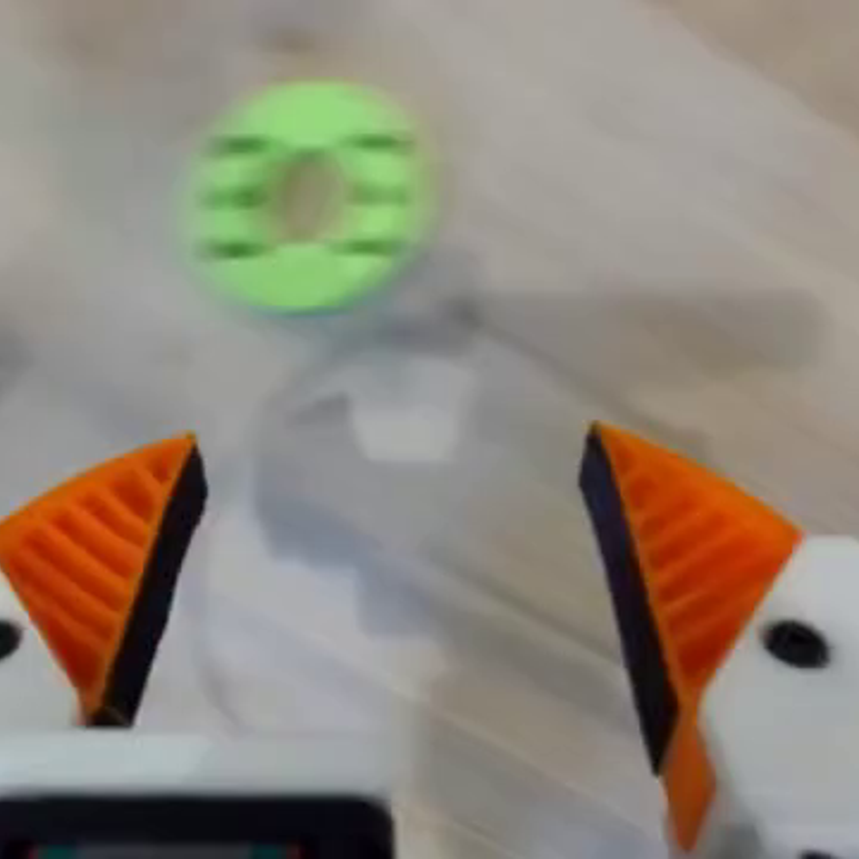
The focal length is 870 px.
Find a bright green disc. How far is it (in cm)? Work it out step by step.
Pixel: (330, 122)
Opposite edges: (309, 82), (309, 311)
Size in pixels = 311 - 82 = 229 px
Actual size: about 8.7 cm
Distance = focal length * actual size / size in pixels = 870 * 8.7 / 229 = 33.1 cm
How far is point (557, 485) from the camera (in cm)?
36.3
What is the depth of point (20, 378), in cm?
36.9
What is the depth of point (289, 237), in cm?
34.3
